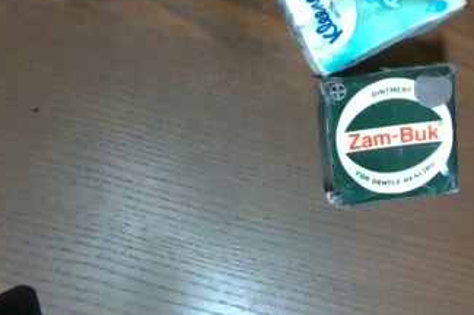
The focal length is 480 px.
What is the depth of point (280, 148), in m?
0.248
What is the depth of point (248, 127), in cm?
24.5
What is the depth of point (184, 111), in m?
0.242
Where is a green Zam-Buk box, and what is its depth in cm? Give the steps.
Location: (387, 113)
Opposite edges: (322, 143), (455, 127)
Apparent span = sqrt((455 - 322)^2 + (143 - 127)^2) = 134 px
Actual span ≈ 6.3 cm
Distance = focal length * actual span / apparent span = 480 * 6.3 / 134 = 22.6 cm
